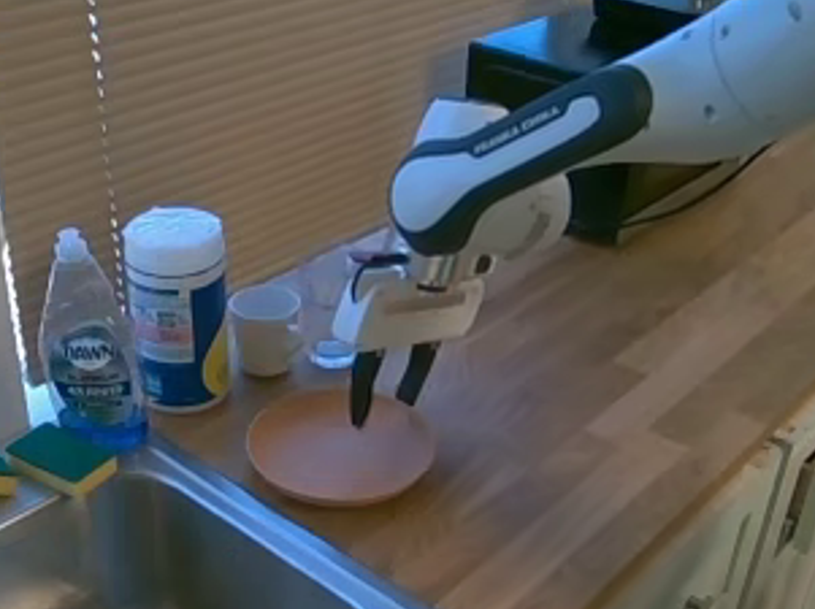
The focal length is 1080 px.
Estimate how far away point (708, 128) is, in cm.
80.1
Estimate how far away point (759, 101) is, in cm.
77.1
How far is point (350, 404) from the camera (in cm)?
113.4
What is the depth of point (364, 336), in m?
1.058
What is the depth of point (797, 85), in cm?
75.2
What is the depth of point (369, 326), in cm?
105.7
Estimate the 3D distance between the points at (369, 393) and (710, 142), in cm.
43.2
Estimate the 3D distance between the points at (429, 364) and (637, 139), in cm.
41.2
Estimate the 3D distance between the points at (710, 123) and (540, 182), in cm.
13.3
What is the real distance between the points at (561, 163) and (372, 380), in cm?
34.3
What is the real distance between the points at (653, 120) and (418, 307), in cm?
35.2
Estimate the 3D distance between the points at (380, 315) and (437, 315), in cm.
9.6
